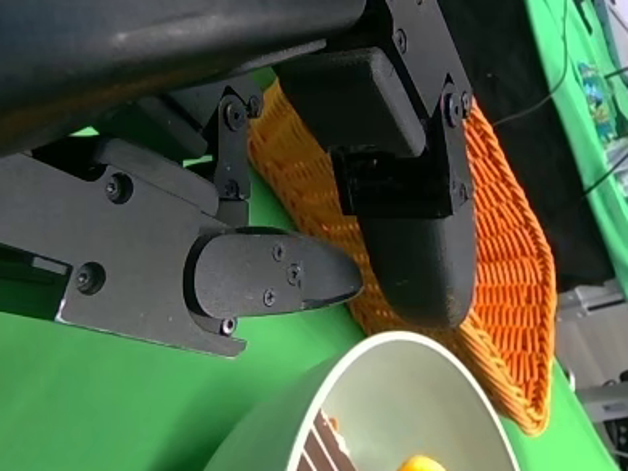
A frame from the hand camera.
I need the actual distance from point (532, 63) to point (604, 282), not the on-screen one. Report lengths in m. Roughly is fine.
0.41 m
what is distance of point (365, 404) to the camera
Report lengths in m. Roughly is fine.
0.34 m
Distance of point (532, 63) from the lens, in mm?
866 mm
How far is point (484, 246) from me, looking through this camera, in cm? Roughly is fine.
52 cm
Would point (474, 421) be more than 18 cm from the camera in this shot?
yep
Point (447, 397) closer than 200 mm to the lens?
nope
